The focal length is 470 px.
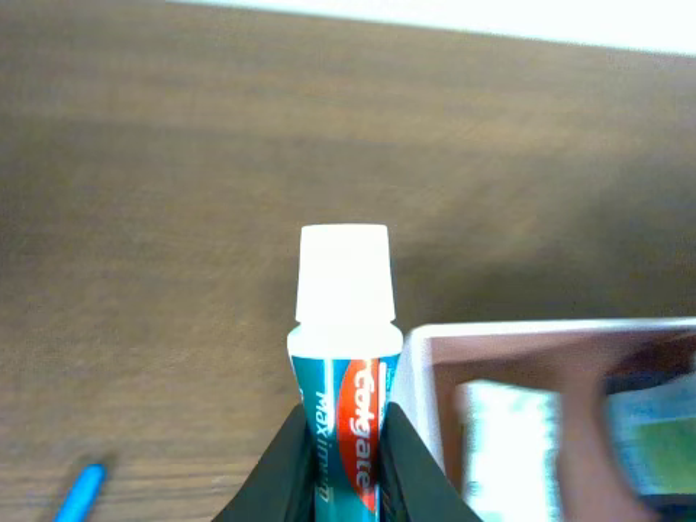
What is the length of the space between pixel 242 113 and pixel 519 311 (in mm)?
259

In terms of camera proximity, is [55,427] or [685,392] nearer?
[685,392]

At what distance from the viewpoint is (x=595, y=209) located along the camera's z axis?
1.218ft

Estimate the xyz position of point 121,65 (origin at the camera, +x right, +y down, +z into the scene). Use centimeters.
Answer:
(-18.6, -16.0, 38.4)

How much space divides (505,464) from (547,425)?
0.034 m

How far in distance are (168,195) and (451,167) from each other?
21.6 centimetres

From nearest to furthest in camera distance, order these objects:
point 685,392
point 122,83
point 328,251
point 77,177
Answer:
point 328,251, point 685,392, point 77,177, point 122,83

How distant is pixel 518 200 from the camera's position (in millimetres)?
367

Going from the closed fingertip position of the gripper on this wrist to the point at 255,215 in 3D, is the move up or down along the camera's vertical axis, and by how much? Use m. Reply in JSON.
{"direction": "up", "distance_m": 0.067}

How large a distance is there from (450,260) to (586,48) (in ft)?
0.908

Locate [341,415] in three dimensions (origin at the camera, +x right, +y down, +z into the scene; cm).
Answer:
(-0.1, 2.6, 8.0)

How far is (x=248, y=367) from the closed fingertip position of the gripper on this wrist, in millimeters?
213

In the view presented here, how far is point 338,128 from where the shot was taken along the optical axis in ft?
1.243

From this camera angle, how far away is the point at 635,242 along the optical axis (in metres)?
0.362

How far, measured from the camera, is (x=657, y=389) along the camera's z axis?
10.27 inches

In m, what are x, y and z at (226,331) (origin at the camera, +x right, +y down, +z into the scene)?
(-0.078, 0.045, 0.304)

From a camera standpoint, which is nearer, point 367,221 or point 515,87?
point 367,221

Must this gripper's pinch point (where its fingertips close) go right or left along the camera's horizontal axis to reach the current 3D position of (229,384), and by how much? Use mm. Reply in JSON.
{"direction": "left", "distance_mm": 73}

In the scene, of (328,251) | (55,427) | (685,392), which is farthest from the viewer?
(55,427)

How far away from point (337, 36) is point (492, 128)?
160 mm

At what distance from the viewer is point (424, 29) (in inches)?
17.11

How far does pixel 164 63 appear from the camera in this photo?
1.279ft

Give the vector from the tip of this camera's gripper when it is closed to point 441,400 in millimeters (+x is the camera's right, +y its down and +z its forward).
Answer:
(59, 55, 202)

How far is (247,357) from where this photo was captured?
0.978ft

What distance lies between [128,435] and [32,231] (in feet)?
0.513

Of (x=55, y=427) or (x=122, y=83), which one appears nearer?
(x=55, y=427)

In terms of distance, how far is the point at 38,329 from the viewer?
0.293m
